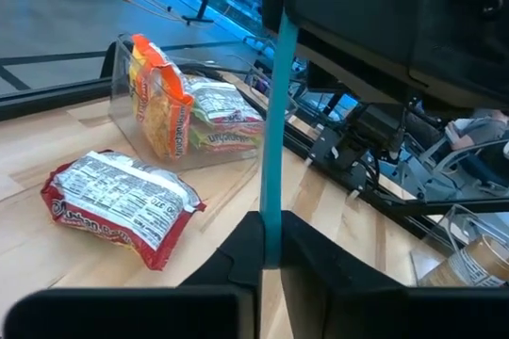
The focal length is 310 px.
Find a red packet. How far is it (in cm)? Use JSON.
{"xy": [121, 207], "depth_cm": 25.3}
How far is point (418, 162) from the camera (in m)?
2.946
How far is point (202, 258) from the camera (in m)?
0.317
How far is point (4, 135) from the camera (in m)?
0.318
